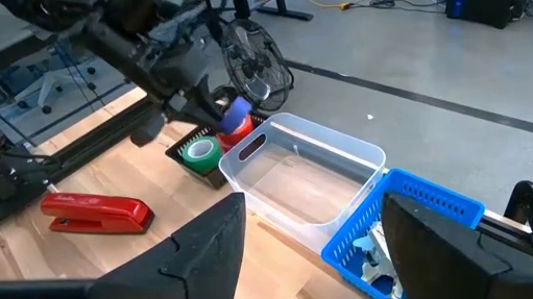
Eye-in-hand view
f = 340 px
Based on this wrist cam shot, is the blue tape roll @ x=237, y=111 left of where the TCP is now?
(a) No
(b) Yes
b
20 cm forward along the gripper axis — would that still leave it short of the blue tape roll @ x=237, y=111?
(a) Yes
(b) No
a
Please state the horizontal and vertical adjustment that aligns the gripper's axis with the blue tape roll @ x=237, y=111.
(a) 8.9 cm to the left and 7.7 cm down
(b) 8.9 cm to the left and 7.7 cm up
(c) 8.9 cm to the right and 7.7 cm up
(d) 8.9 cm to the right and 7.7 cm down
a
